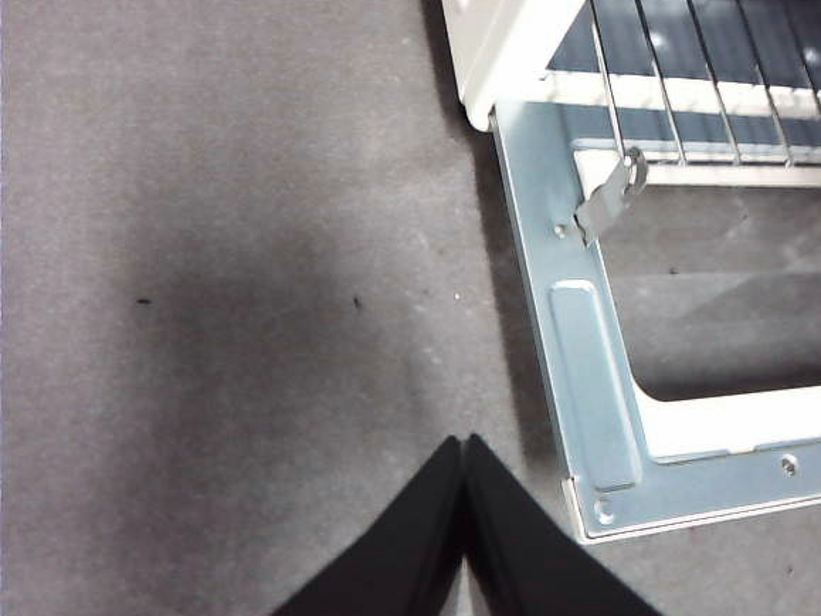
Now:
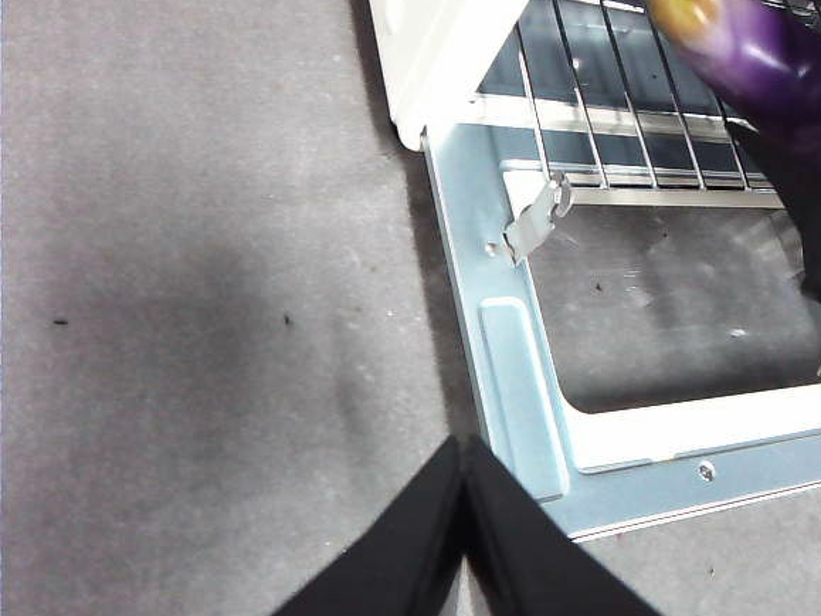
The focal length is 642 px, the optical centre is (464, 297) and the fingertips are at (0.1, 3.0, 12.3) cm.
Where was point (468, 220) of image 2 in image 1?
[537, 201]
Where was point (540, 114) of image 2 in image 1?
[615, 91]
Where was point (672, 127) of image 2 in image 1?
[756, 102]
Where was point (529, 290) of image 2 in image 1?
[600, 273]
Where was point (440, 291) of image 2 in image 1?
[508, 274]
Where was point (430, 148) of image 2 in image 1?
[498, 127]
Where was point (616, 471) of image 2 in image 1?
[692, 462]
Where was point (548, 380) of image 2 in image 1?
[620, 366]
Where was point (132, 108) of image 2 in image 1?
[209, 94]
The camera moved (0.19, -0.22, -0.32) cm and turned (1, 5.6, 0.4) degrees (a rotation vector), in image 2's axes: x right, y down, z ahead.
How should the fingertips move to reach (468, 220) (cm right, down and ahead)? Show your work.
Same point in image 1: (537, 201)
Lens distortion: small
Corrected for the turn = (537, 201) rotated by (-1, -5.6, -0.4) degrees = (473, 213)
Parallax in y = 213 − 220 = -7 px, too small to triangulate
Depth ≈ 24.5 cm
Right of the camera = (x − centre x) × depth / focal length = (468 − 464) × 24.5 / 642 = 0.2 cm
Down from the camera = (y − centre y) × depth / focal length = (220 − 297) × 24.5 / 642 = -2.9 cm
From the fingertips = (right, down, depth) − fingertips = (0.2, -2.9, 24.5) − (0.1, 3.0, 12.3) = (0.1, -5.9, 12.2) cm
Between the fingers? no
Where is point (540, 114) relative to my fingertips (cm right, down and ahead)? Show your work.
Same point in image 1: (615, 91)
Lens distortion: small
Corrected for the turn = (615, 91) rotated by (-1, -5.6, -0.4) degrees = (548, 106)
Parallax in x = 548 − 540 = 8 px, too small to triangulate
Depth ≈ 27.8 cm
Right of the camera = (x − centre x) × depth / focal length = (540 − 464) × 27.8 / 642 = 3.3 cm
Down from the camera = (y − centre y) × depth / focal length = (114 − 297) × 27.8 / 642 = -7.9 cm
From the fingertips = (right, down, depth) − fingertips = (3.3, -7.9, 27.8) − (0.1, 3.0, 12.3) = (3.2, -10.9, 15.5) cm
Between the fingers? no
